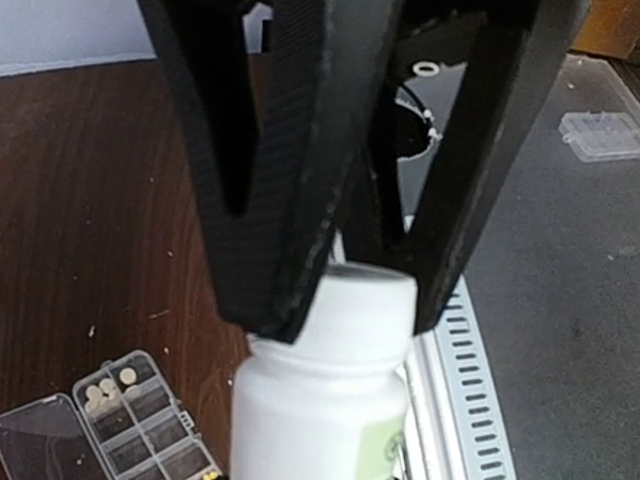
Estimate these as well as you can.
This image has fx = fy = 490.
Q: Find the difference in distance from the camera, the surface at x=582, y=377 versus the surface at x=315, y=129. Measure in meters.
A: 0.315 m
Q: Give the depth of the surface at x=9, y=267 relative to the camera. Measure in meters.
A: 0.377 m
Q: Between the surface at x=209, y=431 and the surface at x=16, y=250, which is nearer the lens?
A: The surface at x=209, y=431
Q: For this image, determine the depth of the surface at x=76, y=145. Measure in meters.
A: 0.467 m
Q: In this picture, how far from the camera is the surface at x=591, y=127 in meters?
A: 0.551 m
